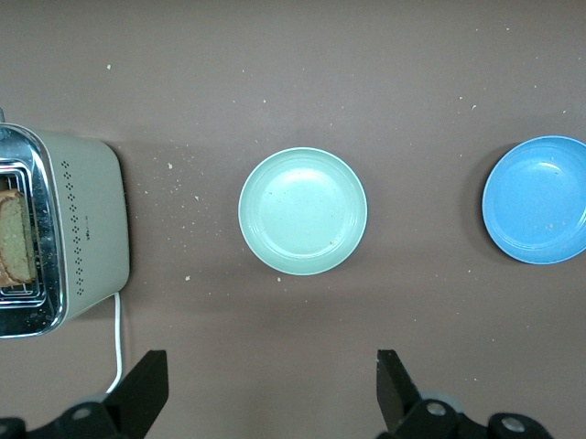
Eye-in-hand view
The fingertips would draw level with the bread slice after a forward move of 22 centimeters.
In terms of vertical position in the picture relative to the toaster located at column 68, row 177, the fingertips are further down.
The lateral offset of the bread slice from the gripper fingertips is 30 centimeters left.
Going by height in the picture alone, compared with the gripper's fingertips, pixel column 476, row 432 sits lower.
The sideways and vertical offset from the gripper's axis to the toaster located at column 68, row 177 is 27 centimeters left and 9 centimeters up.
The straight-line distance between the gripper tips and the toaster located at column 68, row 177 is 39 centimeters.
